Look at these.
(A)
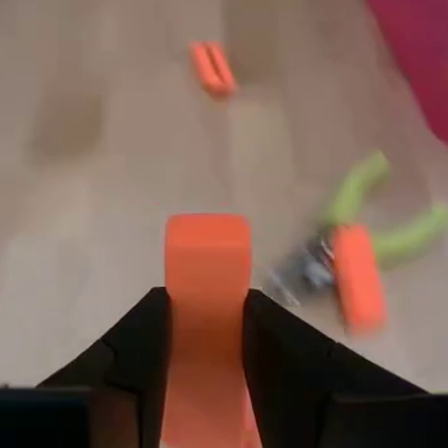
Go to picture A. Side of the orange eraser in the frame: right.
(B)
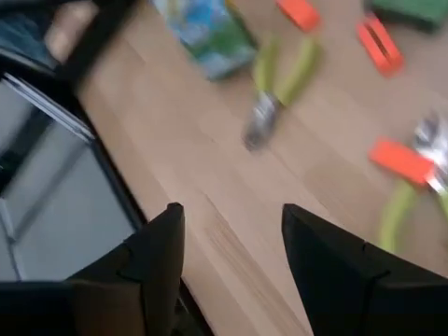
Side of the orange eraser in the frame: right.
